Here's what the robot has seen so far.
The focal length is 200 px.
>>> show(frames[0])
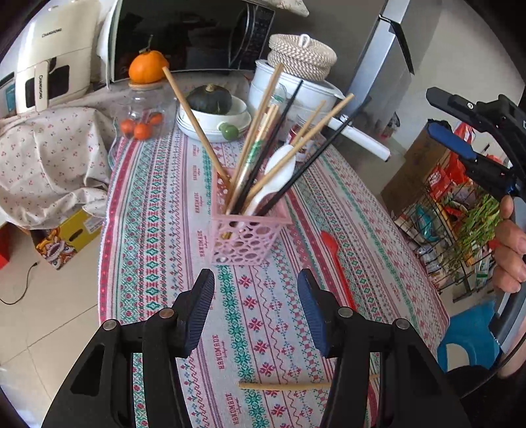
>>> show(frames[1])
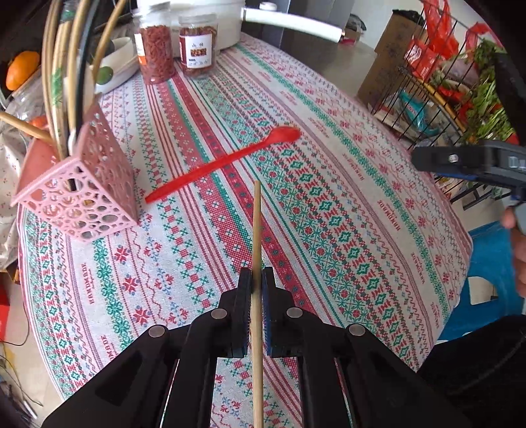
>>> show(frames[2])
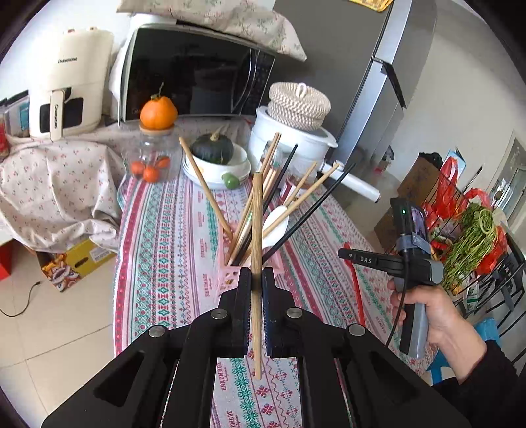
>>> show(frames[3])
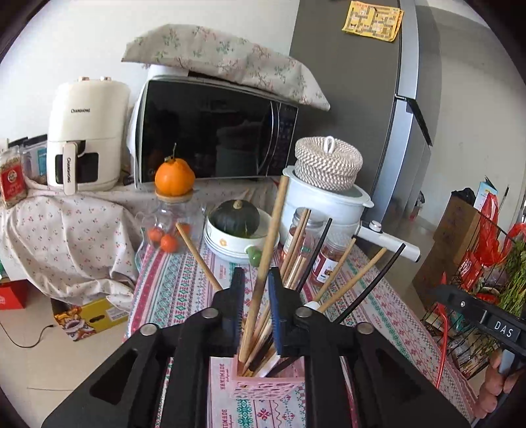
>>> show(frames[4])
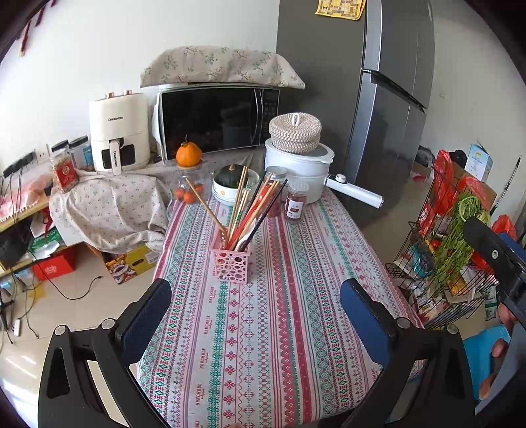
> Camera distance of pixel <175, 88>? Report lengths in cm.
50.5
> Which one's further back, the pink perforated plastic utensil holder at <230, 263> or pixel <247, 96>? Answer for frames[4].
pixel <247, 96>
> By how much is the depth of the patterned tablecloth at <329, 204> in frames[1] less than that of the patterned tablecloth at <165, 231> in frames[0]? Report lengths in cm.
7.2
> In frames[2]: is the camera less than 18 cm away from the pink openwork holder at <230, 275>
no
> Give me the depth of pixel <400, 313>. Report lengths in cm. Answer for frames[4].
35.1
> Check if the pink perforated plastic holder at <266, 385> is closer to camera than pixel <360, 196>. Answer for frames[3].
yes
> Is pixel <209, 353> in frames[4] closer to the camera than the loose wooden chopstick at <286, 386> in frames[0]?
no
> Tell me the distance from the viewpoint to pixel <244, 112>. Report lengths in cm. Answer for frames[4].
68.6
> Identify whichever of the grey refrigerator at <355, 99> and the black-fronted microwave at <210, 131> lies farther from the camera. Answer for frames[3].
grey refrigerator
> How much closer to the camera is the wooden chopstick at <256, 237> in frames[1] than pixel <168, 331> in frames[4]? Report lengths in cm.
18.7
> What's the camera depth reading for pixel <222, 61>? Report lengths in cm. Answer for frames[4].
50.0
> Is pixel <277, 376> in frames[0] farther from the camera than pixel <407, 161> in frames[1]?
no
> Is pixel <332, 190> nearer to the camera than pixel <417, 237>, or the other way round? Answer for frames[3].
pixel <332, 190>
